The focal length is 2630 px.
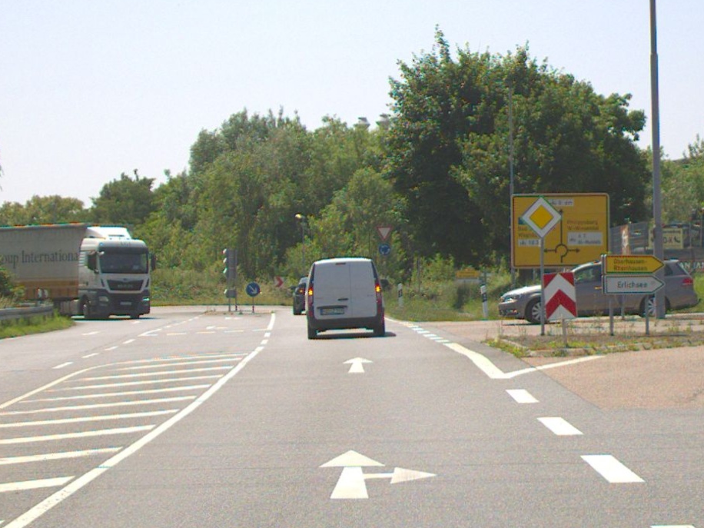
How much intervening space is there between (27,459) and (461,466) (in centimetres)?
394

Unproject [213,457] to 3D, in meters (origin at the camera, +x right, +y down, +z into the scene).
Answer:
(-1.13, 1.58, 21.60)

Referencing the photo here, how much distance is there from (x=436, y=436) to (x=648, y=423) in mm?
2470

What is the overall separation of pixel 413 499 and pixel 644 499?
152cm

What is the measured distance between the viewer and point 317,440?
23618 mm

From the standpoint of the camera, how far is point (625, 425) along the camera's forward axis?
25167mm

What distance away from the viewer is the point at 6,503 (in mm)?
17711

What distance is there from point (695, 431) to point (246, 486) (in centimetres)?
642

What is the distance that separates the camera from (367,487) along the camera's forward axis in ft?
60.2

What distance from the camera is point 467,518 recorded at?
16.1m

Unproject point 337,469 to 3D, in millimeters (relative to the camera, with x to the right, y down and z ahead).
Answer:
(-111, 1570, 20167)

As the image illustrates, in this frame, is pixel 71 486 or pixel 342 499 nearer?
pixel 342 499

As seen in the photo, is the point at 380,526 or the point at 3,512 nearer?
the point at 380,526

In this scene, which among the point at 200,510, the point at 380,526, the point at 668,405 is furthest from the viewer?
the point at 668,405

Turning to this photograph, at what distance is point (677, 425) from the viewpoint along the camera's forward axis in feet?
81.8

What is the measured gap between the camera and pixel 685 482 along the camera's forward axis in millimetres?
18334

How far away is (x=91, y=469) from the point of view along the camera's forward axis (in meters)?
20.7

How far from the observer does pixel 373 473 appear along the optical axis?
19.4m

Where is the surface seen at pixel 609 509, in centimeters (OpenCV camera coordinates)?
(163, 154, 1654)

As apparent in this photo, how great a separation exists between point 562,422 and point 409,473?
6740 mm

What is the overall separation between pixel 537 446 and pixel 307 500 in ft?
17.4

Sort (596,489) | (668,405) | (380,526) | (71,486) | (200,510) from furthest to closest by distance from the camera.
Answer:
(668,405), (71,486), (596,489), (200,510), (380,526)

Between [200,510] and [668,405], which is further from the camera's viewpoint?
[668,405]
